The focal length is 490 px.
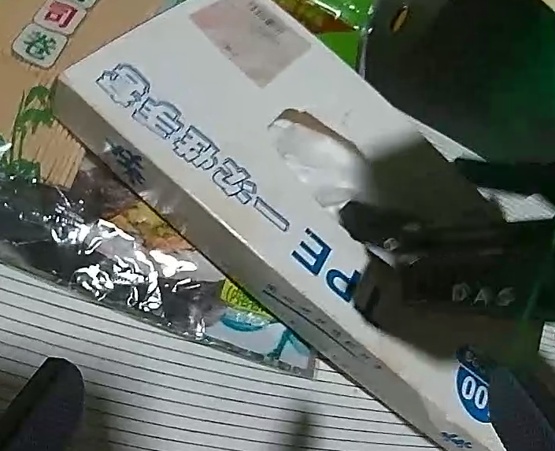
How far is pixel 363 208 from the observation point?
0.210 meters

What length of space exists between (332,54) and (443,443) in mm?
207

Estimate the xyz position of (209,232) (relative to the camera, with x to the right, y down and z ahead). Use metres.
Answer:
(-0.026, 0.003, 0.183)

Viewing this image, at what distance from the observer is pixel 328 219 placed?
20.3 cm

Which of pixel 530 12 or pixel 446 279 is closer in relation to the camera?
pixel 446 279

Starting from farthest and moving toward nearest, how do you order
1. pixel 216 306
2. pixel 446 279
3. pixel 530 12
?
pixel 530 12 > pixel 216 306 > pixel 446 279

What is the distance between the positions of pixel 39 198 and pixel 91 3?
0.360 feet

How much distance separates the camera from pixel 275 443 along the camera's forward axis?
177 mm

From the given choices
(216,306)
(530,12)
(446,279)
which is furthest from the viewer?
(530,12)

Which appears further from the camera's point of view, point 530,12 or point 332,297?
point 530,12

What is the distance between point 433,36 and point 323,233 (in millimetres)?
135

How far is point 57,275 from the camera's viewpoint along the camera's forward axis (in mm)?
166

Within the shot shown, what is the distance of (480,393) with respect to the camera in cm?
20.4

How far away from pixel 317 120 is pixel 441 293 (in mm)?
103

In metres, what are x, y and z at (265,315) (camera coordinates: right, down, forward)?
(-0.005, 0.036, 0.196)

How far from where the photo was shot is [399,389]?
0.194 metres

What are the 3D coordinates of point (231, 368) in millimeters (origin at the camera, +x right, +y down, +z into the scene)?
(-18, 56, 183)

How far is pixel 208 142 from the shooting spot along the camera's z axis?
18.9 centimetres

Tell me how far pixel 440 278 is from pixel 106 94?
5.58 inches

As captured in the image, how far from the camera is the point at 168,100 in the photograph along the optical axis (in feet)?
0.613

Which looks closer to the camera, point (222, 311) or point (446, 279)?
point (446, 279)

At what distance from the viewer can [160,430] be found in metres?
0.162

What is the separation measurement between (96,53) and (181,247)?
0.283ft
